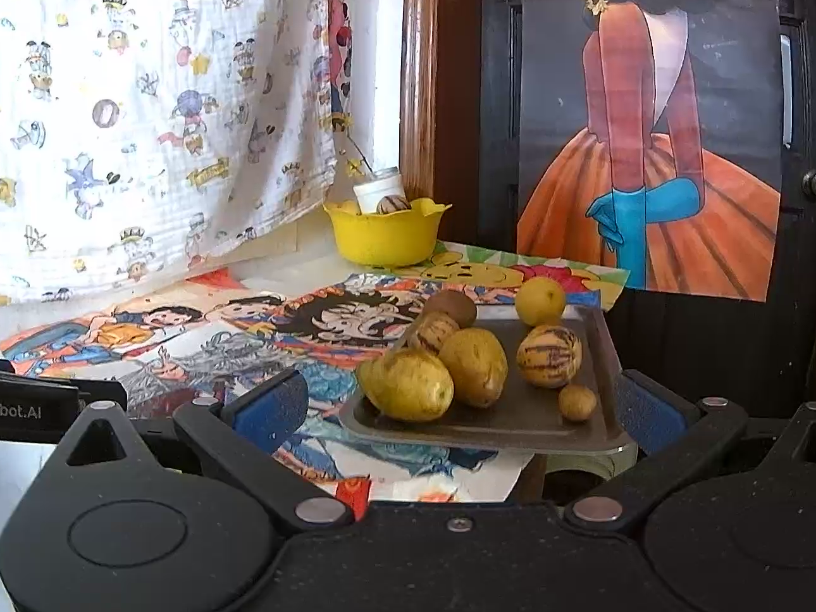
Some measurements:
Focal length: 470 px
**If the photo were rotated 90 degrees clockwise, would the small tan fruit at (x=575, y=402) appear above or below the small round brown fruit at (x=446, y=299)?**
below

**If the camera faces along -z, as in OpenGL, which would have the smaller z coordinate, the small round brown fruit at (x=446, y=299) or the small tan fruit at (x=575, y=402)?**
the small round brown fruit

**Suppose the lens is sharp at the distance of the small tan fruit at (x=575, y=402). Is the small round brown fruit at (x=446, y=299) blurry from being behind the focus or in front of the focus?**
behind the focus

